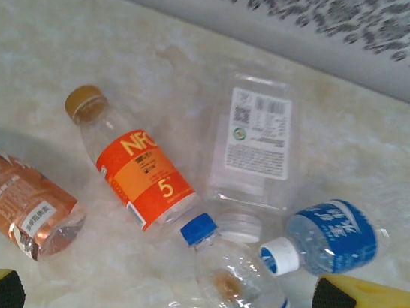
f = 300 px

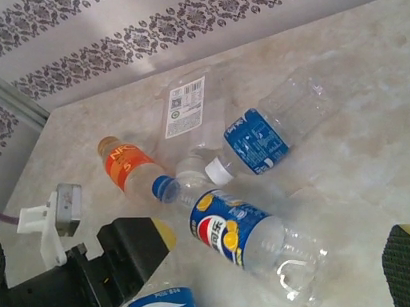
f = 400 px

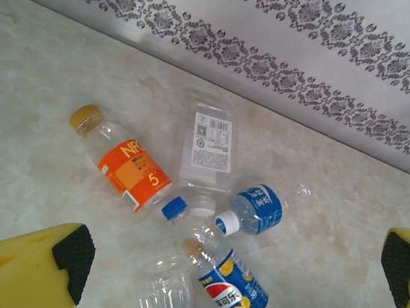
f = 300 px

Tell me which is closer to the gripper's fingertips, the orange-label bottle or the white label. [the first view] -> the orange-label bottle
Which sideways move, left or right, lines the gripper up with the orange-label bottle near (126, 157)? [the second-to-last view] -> left
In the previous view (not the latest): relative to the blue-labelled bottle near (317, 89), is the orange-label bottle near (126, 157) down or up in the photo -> down
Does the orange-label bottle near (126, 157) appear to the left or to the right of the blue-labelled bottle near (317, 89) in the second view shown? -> left
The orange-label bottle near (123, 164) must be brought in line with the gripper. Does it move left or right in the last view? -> right
